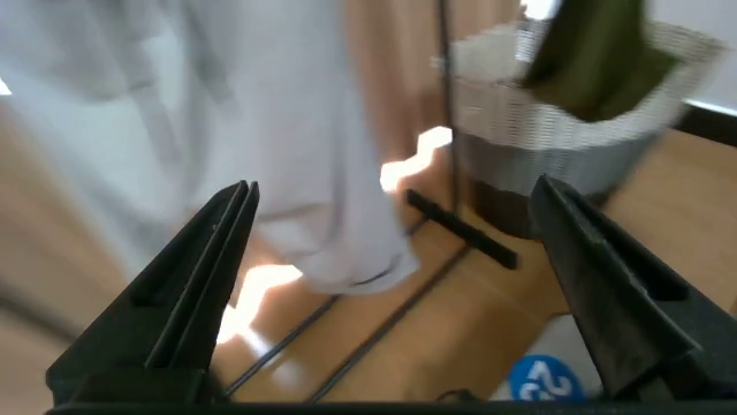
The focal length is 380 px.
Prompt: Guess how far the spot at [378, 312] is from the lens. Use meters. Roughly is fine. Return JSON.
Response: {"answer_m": 0.96}

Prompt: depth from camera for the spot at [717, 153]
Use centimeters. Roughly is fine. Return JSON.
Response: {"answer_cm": 107}

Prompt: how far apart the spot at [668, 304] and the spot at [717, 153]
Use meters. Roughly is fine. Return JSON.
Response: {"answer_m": 1.35}

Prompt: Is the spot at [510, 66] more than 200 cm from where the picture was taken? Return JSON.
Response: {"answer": false}

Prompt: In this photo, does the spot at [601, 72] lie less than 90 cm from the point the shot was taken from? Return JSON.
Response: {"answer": true}

